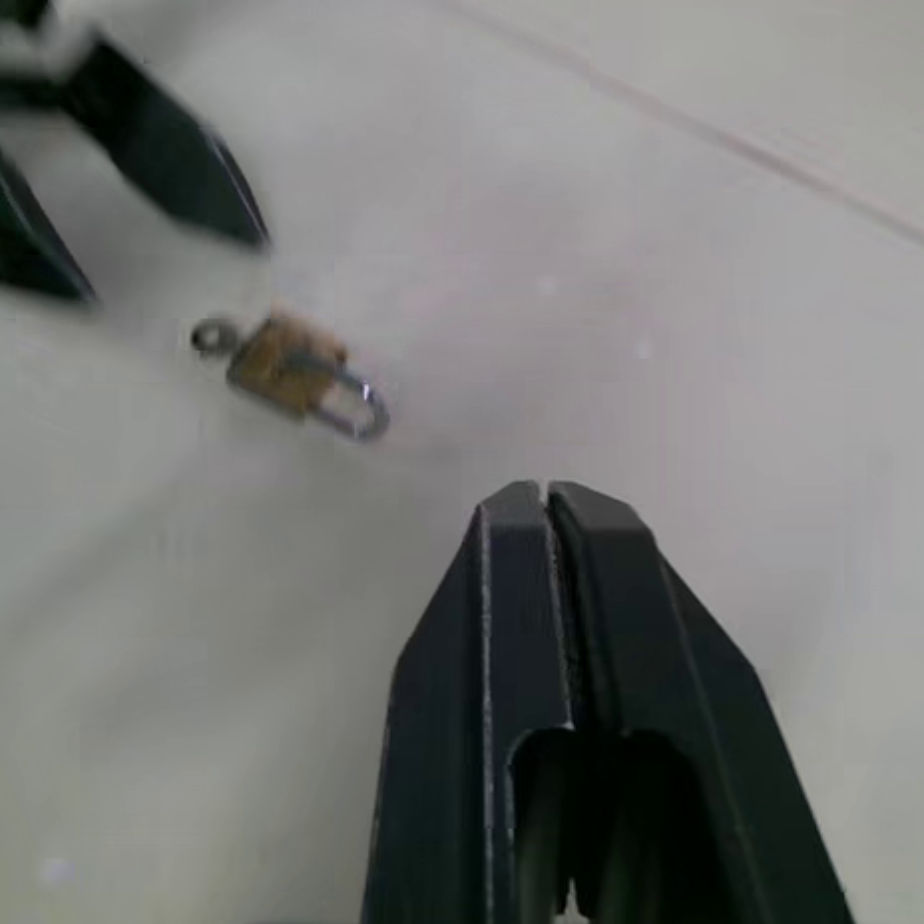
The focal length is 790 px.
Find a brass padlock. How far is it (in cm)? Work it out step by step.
Location: (291, 363)
Opposite edges: (203, 323), (384, 410)
Span in pixels = sqrt((384 - 203)**2 + (410 - 323)**2) = 201 px
Real span ~ 5.6 cm
Depth = focal length * real span / span in pixels = 790 * 5.6 / 201 = 22.0 cm
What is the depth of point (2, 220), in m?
0.16
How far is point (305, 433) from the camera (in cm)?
20.3
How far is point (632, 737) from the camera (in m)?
0.06
